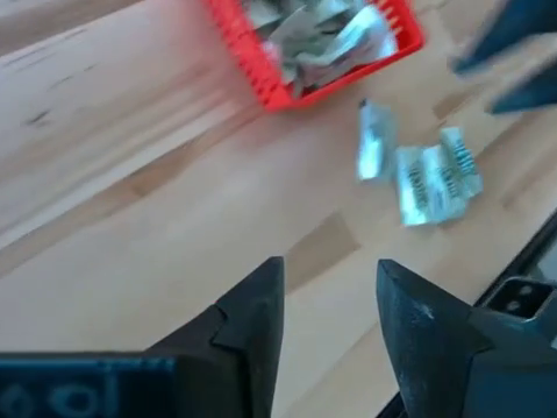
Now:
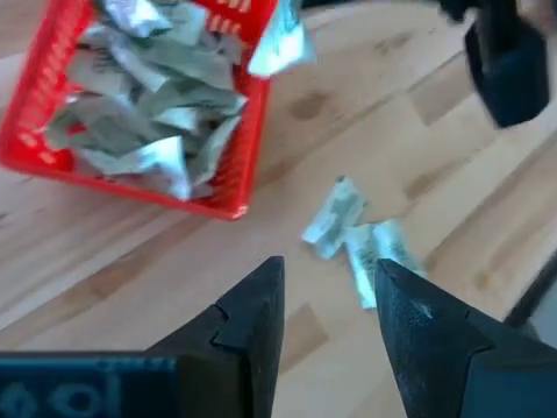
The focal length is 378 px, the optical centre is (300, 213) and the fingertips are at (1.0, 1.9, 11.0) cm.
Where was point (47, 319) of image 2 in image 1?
[83, 217]
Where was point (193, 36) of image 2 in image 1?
out of view
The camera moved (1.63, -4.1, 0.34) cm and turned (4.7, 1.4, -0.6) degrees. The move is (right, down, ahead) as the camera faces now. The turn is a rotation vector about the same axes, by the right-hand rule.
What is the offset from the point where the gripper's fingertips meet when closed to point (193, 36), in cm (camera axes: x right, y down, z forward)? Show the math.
In image 1: out of view, so can't triangulate
Depth ≈ 22.4 cm
Right of the camera = (x - centre x) * depth / focal length = (193 - 300) * 22.4 / 378 = -6.3 cm
Down from the camera = (y - centre y) * depth / focal length = (36 - 213) * 22.4 / 378 = -10.5 cm
Offset = (right, down, depth) - fingertips = (-6.3, -10.5, 22.4) - (1.0, 1.9, 11.0) = (-7.3, -12.4, 11.4) cm
If I closed now, would that point be between the fingertips? no
